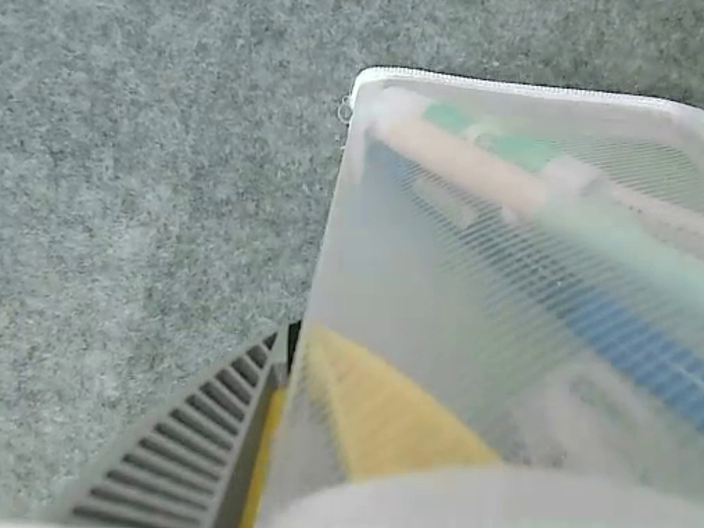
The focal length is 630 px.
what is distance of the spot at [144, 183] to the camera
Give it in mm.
214 mm

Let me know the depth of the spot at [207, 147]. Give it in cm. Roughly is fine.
21 cm

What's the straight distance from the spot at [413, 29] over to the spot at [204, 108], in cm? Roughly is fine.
8 cm

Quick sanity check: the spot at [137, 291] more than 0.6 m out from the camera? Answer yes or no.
no

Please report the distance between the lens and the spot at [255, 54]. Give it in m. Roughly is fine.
0.20 m

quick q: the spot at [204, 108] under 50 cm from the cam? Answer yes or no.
yes

